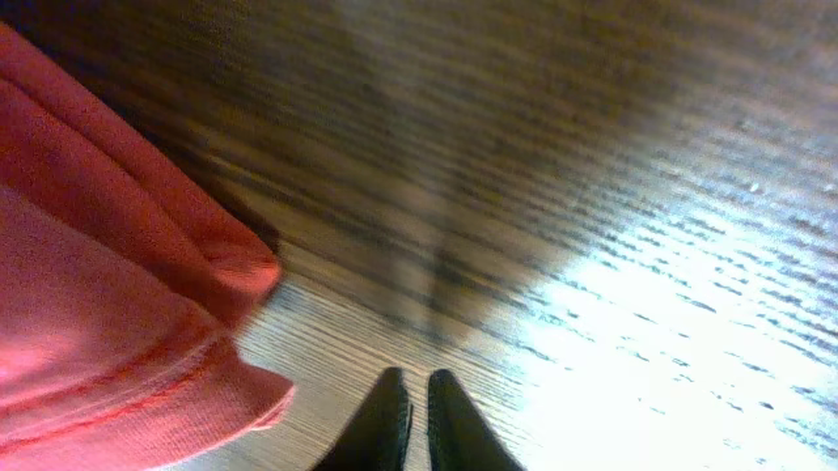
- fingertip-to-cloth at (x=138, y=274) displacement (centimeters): left by 6, up by 2, forward by 1
